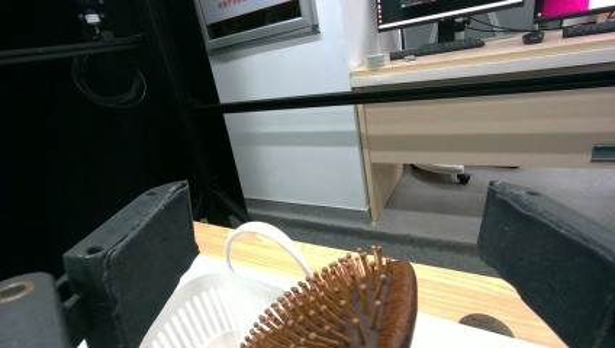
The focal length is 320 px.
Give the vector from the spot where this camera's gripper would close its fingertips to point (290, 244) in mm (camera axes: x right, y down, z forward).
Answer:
(-20, 44, 111)

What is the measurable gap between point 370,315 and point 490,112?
3.937 feet

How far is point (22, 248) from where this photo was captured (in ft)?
3.59

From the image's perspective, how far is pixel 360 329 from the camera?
0.442 ft

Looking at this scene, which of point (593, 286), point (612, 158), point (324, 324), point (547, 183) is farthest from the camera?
point (547, 183)

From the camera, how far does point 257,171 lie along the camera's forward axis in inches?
69.00

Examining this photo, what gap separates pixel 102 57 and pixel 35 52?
255 millimetres

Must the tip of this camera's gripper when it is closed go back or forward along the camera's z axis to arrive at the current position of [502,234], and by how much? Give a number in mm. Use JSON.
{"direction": "back", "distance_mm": 29}

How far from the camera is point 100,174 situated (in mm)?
1290

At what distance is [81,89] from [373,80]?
3.683 feet

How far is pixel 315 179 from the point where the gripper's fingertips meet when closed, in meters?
1.48

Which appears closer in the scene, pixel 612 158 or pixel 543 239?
pixel 543 239

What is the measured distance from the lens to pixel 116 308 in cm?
6.2

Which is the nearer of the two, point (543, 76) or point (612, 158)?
point (543, 76)

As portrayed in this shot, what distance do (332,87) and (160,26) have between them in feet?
2.47

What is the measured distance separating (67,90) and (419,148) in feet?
4.57

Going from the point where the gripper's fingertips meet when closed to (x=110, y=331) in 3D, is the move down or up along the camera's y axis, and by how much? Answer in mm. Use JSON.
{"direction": "down", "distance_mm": 25}

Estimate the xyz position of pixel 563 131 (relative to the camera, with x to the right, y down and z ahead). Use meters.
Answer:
(0.864, -0.143, 1.051)

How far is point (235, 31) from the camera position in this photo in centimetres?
143.3

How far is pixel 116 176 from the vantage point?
133.7 centimetres

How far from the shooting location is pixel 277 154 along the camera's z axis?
1.64 metres

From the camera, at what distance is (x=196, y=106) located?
1.40 meters

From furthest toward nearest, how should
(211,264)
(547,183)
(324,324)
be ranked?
(547,183)
(211,264)
(324,324)

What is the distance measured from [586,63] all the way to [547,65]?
0.09 metres

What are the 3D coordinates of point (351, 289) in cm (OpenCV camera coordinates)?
(2.3, 5.9, 15.9)

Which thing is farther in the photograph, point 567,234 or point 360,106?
point 360,106

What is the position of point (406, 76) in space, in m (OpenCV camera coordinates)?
(0.357, -0.348, 1.120)
